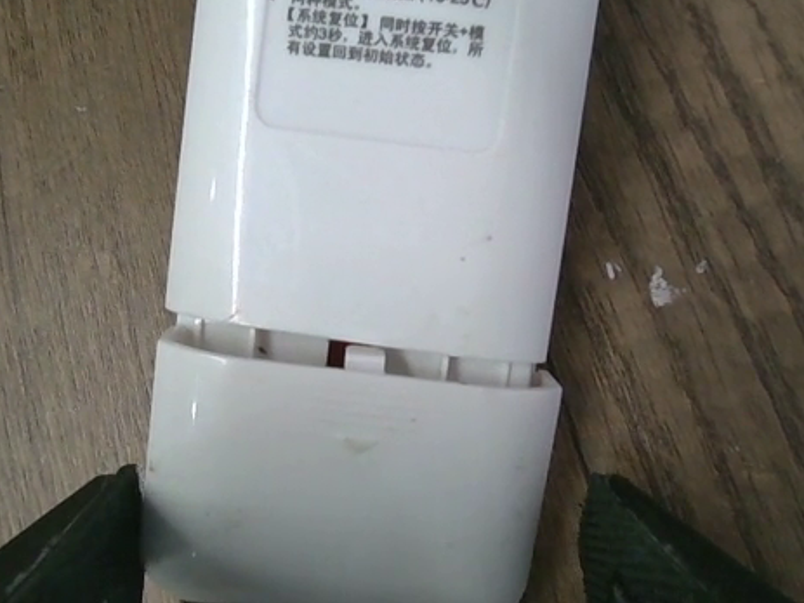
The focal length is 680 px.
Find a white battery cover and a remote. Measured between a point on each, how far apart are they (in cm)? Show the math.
White battery cover: at (346, 483), depth ≈ 8.9 cm
Remote: at (400, 117), depth ≈ 8.7 cm
Offset across the image ≈ 4.8 cm
Depth offset = 8.9 - 8.7 = 0.2 cm
Straight-line distance = √(offset across the image² + depth offset²) = √(4.8² + 0.2²) = 4.8 cm
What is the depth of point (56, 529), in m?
0.074
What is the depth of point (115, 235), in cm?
12.1
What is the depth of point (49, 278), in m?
0.120
